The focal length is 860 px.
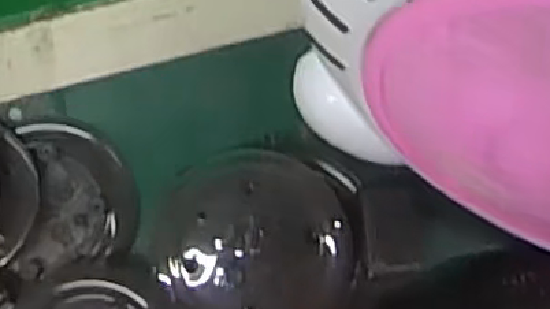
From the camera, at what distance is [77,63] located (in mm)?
426

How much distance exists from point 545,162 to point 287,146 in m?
0.151

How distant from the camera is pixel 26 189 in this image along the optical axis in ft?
1.301

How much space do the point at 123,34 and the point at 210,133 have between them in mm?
67

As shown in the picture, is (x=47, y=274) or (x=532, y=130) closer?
(x=532, y=130)

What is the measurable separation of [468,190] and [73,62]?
0.666 feet

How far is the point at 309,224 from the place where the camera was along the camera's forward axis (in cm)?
39.5

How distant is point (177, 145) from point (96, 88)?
0.049 m

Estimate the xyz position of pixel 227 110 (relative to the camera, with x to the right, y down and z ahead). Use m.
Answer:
(-0.023, -0.022, 0.420)

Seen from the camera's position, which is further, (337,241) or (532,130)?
(337,241)

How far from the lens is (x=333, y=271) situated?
39.5 centimetres

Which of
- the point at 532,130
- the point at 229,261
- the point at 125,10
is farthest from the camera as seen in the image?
the point at 125,10

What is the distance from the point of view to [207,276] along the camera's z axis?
38.9 centimetres

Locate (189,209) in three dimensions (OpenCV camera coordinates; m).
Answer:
(-0.039, 0.025, 0.394)

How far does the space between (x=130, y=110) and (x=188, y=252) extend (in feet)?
0.262

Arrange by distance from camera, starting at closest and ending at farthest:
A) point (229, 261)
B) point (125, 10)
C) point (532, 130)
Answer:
1. point (532, 130)
2. point (229, 261)
3. point (125, 10)

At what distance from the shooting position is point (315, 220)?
1.298 ft

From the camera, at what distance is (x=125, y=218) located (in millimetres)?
410

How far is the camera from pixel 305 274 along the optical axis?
391mm

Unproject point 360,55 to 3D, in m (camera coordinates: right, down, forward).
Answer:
(0.029, -0.034, 0.301)

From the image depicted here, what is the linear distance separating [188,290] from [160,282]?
0.045ft

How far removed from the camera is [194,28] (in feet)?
1.406
